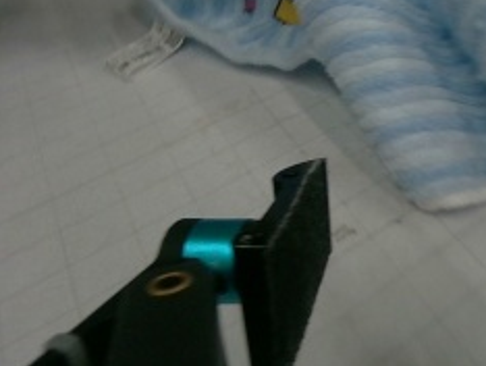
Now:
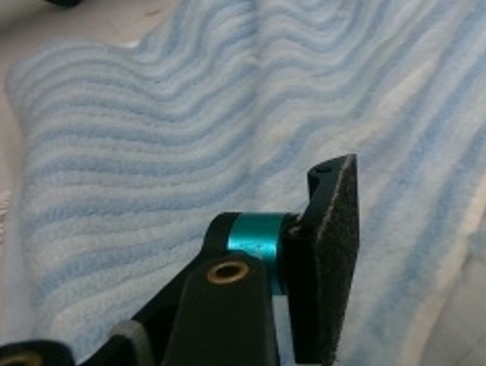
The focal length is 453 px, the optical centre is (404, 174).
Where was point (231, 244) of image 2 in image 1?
on the gripper
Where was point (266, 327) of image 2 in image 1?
on the gripper
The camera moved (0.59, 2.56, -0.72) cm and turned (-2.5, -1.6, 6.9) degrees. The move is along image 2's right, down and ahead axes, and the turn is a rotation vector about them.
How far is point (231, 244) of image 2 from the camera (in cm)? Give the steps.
Same point in image 1: it moves with the camera, so can't triangulate
Depth by eye ≈ 7.4 cm
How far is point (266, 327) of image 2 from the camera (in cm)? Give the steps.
Same point in image 1: it moves with the camera, so can't triangulate
Depth by eye ≈ 5.4 cm
